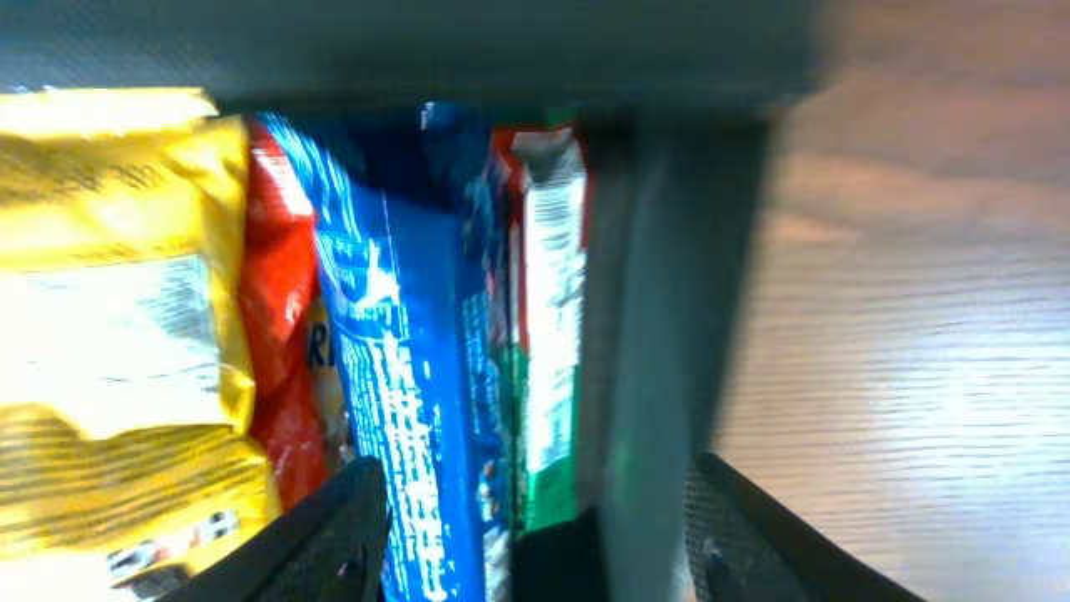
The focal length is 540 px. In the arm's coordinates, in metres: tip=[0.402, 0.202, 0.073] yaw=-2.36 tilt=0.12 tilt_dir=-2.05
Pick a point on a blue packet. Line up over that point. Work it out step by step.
Blue packet: at (410, 248)
Going straight down, the gripper lands at: (509, 360)
Offset right in the image ≈ -0.022 m
Offset up in the image ≈ 0.033 m
Image right, in the arm's axes = (cos(yaw), sin(yaw)) = (cos(-2.36), sin(-2.36)) = (-0.710, -0.704)
Image up, in the arm's axes = (-sin(yaw), cos(yaw)) = (0.704, -0.710)
Move = offset right × image right + offset up × image up = -0.022 × (-0.710, -0.704) + 0.033 × (0.704, -0.710) = (0.039, -0.008) m
Target = tip + move = (0.402, 0.202) + (0.039, -0.008) = (0.441, 0.194) m
Length of the move = √(0.039² + (-0.008)²) = 0.040 m
Lined up already (within 0.02 m)? 0.040 ≥ 0.02, so no
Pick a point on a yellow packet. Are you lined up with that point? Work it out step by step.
Yellow packet: at (124, 159)
Going straight down, the gripper lands at: (509, 360)
Offset right in the image ≈ -0.072 m
Offset up in the image ≈ 0.053 m
Image right, in the arm's axes = (cos(yaw), sin(yaw)) = (cos(-2.36), sin(-2.36)) = (-0.710, -0.704)
Image up, in the arm's axes = (-sin(yaw), cos(yaw)) = (0.704, -0.710)
Move = offset right × image right + offset up × image up = -0.072 × (-0.710, -0.704) + 0.053 × (0.704, -0.710) = (0.088, 0.013) m
Target = tip + move = (0.402, 0.202) + (0.088, 0.013) = (0.490, 0.215) m
Length of the move = √(0.088² + 0.013²) = 0.089 m
Lined up (within 0.02 m)? 0.089 ≥ 0.02, so no
